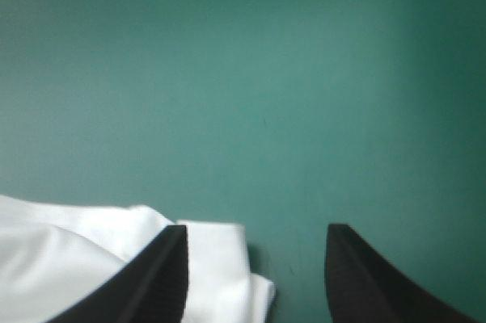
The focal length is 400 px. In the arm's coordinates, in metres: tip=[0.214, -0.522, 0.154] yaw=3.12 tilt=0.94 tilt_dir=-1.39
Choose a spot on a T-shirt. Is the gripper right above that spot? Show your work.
T-shirt: pixel (219, 289)
Where the gripper would land: (304, 298)
Error right in the picture ≈ -0.034 m
Error up in the picture ≈ 0.003 m
Picture right, in the arm's axes = (cos(yaw), sin(yaw)) = (cos(3.12), sin(3.12)) = (-1.000, 0.022)
Picture up, in the arm's axes = (-sin(yaw), cos(yaw)) = (-0.022, -1.000)
Move = error right × picture right + error up × picture up = -0.034 × (-1.000, 0.022) + 0.003 × (-0.022, -1.000) = (0.034, -0.004) m
Goal = tip + move = (0.214, -0.522) + (0.034, -0.004) = (0.248, -0.526) m
Distance to move = √(0.034² + (-0.004)²) = 0.034 m
Lined up (within 0.02 m)? 0.034 ≥ 0.02, so no
